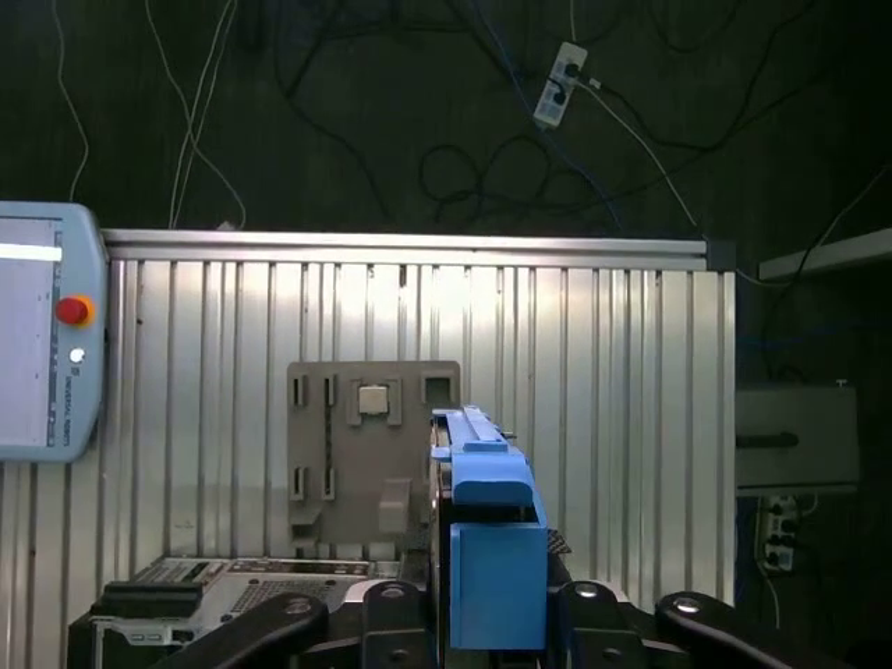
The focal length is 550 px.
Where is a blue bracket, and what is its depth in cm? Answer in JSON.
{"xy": [499, 558], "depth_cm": 11.4}
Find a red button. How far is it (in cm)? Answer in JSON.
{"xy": [73, 310], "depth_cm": 60.5}
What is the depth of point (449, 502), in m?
0.12
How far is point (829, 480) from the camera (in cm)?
114.6
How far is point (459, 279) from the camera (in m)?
0.68
